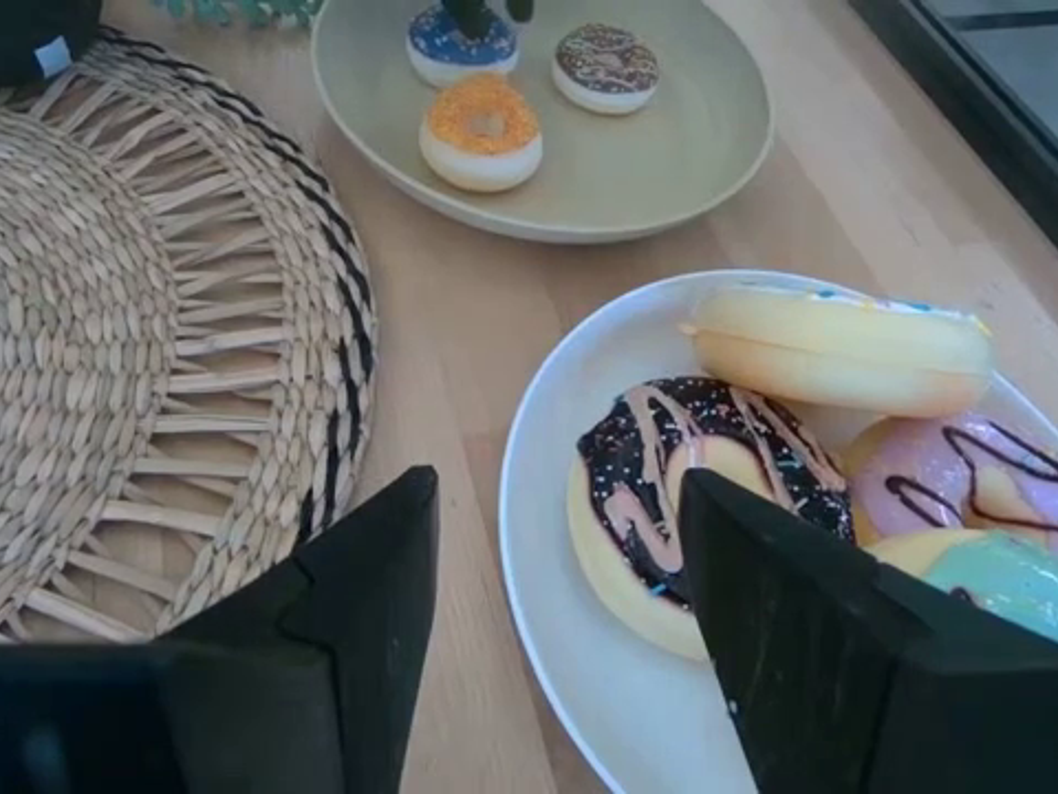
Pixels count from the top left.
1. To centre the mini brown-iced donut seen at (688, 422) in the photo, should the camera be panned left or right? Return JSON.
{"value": "right"}
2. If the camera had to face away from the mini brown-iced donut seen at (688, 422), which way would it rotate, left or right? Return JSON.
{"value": "left"}
